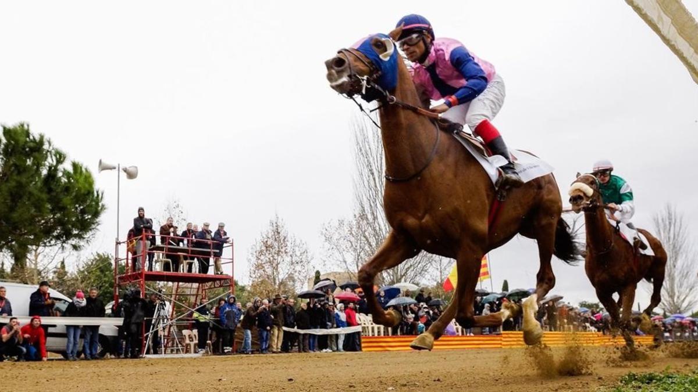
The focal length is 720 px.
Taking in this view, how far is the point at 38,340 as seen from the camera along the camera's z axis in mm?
16375

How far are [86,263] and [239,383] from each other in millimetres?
38220

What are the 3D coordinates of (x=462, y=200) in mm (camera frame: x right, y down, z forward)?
(1070, 44, 6848)

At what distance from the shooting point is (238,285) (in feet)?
212

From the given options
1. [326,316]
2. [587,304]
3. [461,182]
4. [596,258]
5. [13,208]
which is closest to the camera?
[461,182]

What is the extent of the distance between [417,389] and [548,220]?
263cm

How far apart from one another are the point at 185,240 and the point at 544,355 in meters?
15.5

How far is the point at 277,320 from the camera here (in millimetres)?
21719

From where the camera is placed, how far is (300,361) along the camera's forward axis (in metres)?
15.3

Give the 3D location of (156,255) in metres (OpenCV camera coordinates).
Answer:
(-5.73, 1.77, 21.56)

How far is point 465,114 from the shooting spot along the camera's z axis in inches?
306

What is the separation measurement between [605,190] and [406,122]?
6.78 metres

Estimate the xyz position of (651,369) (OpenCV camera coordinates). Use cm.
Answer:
(408, 234, 977)

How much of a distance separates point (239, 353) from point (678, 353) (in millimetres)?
12432

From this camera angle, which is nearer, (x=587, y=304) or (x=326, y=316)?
(x=326, y=316)

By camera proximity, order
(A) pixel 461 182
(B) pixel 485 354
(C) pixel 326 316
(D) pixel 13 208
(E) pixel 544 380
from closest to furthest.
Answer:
(A) pixel 461 182
(E) pixel 544 380
(B) pixel 485 354
(C) pixel 326 316
(D) pixel 13 208

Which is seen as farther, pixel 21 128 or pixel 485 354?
pixel 21 128

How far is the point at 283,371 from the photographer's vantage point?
11594mm

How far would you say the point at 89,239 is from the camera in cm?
3231

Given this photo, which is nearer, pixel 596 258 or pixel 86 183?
pixel 596 258

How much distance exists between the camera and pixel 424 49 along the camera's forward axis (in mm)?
7422

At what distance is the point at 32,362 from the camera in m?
15.2

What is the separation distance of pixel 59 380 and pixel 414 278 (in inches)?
1239
